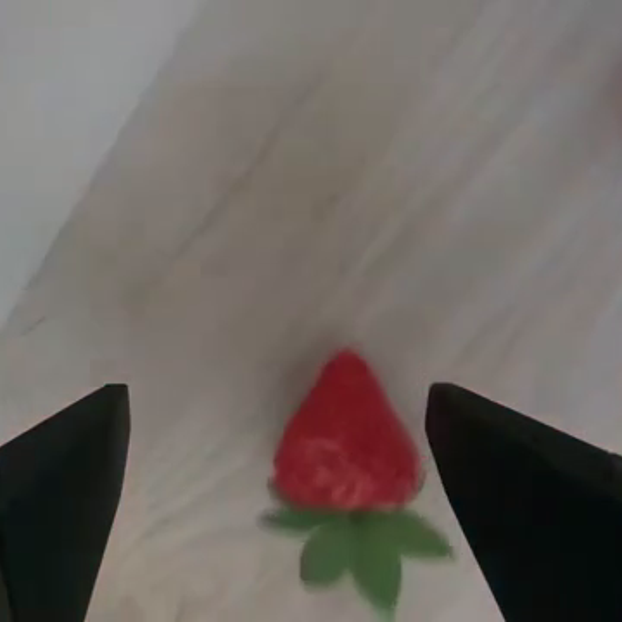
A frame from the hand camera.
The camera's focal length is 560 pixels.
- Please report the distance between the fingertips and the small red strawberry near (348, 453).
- About 0.025 metres.
